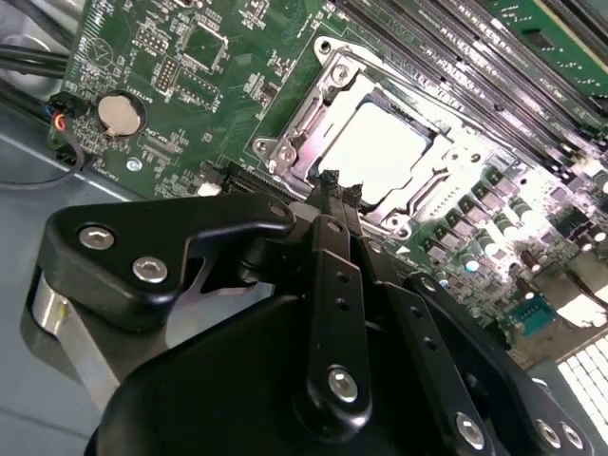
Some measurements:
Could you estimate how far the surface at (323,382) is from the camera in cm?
~6.1 cm
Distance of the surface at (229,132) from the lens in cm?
~18.9 cm
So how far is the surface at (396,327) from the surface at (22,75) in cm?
~21.9 cm
